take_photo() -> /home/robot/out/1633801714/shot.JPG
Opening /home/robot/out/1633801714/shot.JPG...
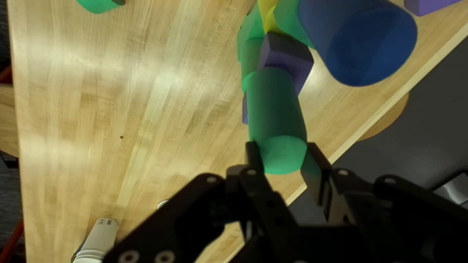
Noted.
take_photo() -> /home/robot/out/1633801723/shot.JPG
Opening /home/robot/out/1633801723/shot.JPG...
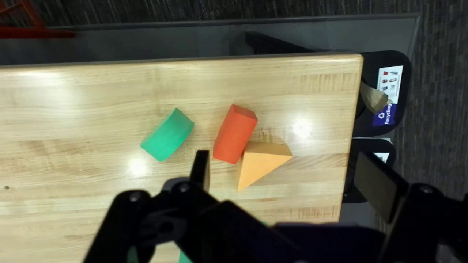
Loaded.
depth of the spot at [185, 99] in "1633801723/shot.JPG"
around 38.9 cm

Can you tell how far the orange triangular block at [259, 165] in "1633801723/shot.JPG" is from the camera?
around 39.1 cm

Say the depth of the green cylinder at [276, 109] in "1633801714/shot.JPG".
around 16.5 cm

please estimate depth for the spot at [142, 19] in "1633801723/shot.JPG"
around 131.1 cm

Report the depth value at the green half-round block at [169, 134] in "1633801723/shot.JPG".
around 36.1 cm

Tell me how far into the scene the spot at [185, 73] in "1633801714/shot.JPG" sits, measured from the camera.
around 43.0 cm

